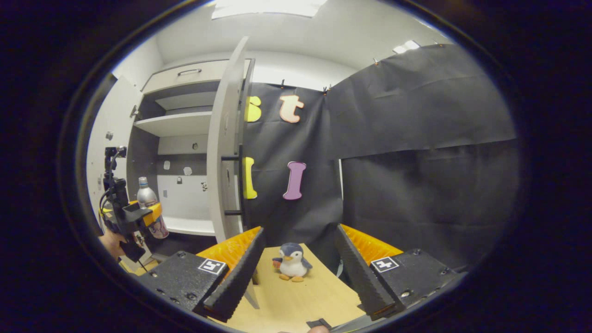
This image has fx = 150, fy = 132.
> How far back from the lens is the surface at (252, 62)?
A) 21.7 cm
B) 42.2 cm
B
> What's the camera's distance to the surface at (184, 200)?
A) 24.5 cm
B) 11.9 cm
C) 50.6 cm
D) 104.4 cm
C
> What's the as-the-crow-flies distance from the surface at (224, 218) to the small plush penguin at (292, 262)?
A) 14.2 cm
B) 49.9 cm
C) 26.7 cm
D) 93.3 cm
B
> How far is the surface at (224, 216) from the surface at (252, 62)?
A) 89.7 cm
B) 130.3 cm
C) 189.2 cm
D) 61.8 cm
D
